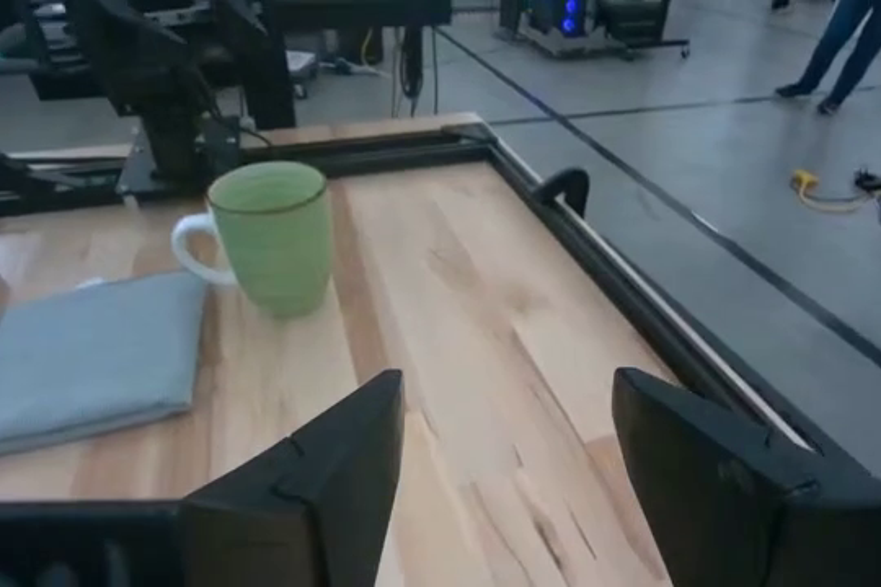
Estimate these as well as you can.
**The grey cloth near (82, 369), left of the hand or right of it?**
left

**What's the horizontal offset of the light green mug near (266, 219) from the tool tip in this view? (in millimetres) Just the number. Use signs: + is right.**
-143

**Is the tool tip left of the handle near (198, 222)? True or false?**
False

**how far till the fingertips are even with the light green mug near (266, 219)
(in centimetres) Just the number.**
26.4

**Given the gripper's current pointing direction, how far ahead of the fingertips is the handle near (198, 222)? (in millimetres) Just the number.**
291

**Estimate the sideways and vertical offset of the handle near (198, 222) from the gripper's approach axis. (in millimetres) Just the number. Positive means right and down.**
-205, 31

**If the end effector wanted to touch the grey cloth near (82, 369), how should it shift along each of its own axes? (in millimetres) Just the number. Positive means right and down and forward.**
-268, 117, 223

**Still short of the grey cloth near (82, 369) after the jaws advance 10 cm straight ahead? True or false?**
True

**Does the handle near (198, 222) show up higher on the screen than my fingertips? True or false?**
True

